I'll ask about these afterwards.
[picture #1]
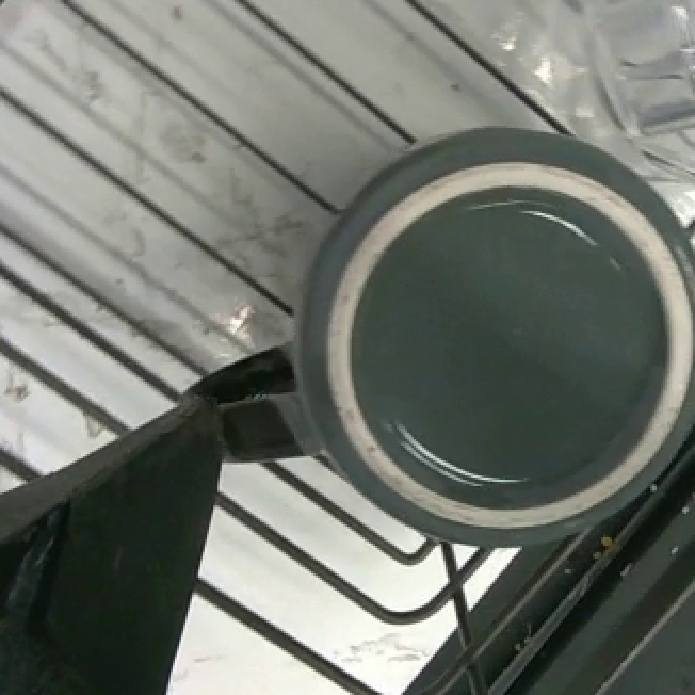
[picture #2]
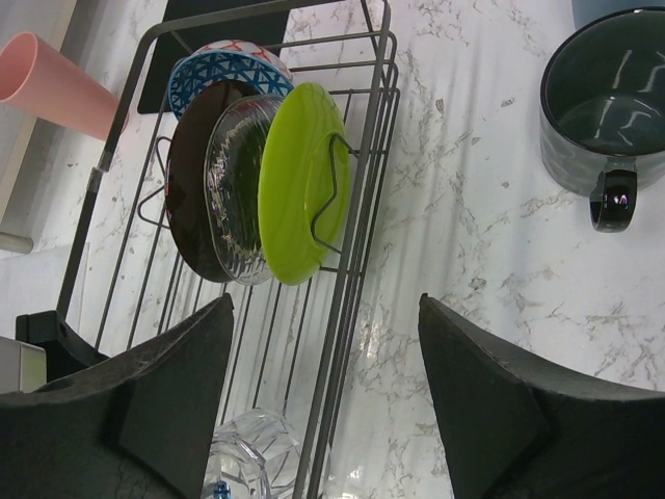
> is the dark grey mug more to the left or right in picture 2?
right
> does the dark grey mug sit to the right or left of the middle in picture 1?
right
